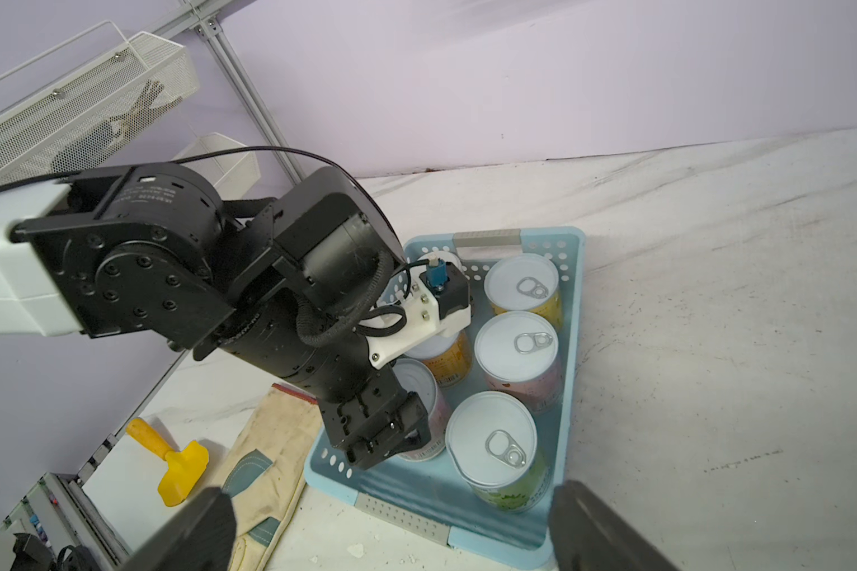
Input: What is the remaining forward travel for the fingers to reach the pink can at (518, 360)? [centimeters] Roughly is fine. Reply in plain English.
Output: In the gripper's forward direction, the gap from the tips to the pink can at (518, 360) measures 22 cm.
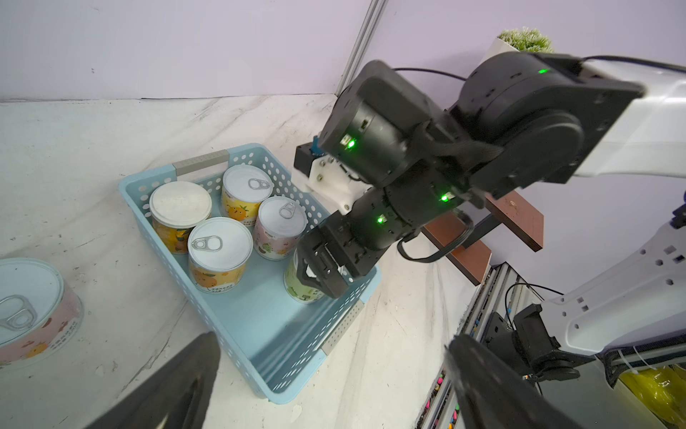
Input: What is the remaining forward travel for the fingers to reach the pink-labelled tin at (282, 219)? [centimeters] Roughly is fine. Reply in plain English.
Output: In the gripper's forward direction, the gap from the tips to the pink-labelled tin at (282, 219) measures 26 cm.
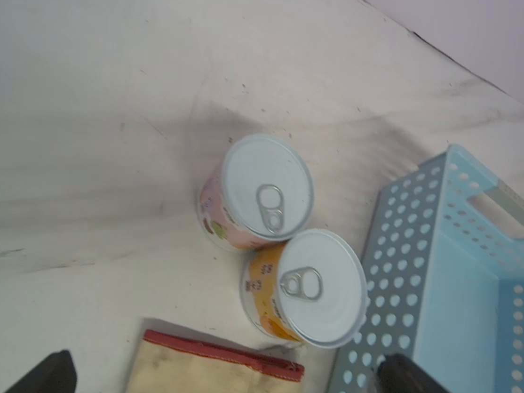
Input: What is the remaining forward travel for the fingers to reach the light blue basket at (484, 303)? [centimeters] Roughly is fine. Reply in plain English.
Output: In the gripper's forward direction, the gap from the tips to the light blue basket at (484, 303) measures 20 cm.
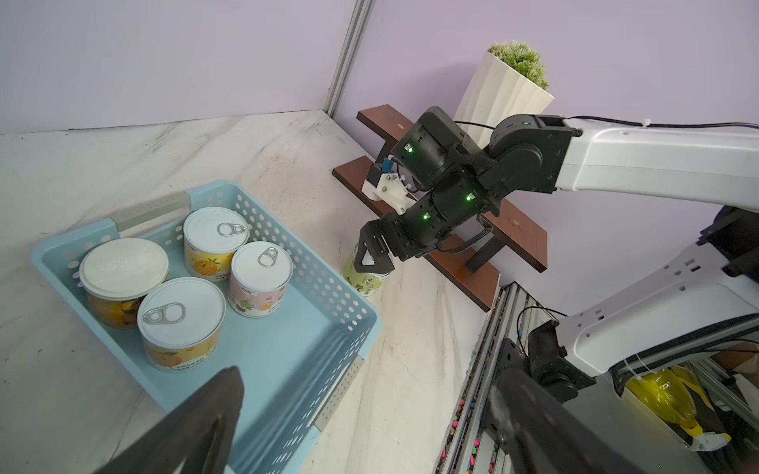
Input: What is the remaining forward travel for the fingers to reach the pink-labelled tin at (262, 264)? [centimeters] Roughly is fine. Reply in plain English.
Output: In the gripper's forward direction, the gap from the tips to the pink-labelled tin at (262, 264) measures 23 cm.
